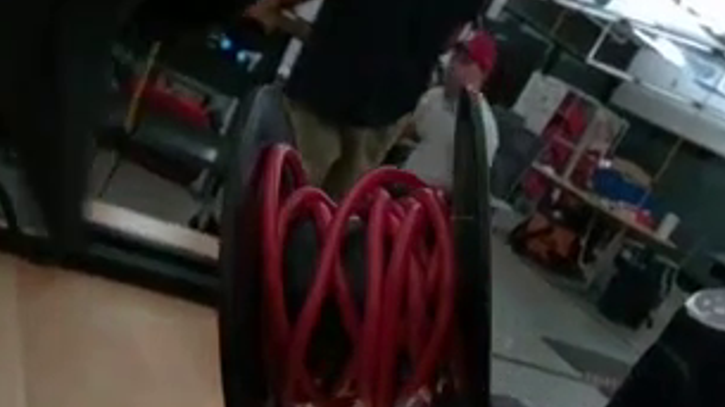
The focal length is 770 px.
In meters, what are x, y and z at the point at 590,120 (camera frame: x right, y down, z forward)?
(1.581, -0.567, 5.347)

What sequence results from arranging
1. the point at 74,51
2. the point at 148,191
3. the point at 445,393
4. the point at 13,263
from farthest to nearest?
the point at 148,191, the point at 13,263, the point at 74,51, the point at 445,393

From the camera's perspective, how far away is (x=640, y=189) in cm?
520.1

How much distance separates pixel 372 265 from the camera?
0.372 ft

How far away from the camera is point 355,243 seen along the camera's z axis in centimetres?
11.9

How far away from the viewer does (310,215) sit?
11.9cm

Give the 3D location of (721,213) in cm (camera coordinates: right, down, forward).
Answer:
(237.1, 6.1, 498.0)

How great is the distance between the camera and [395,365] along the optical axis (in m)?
0.114

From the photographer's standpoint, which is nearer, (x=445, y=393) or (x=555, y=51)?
(x=445, y=393)

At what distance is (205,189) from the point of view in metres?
3.274

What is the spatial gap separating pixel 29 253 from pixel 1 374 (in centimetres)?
17.3

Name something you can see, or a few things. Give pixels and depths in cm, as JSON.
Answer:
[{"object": "part-wound spool", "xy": [350, 293], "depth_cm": 11.4}]

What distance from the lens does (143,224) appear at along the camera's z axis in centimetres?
77.3

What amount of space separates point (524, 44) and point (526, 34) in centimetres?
8.1

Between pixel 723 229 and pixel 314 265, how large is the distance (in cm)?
539.5

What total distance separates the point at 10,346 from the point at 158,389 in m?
0.098

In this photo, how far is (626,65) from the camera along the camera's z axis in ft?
17.366

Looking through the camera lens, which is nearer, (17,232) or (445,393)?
(445,393)
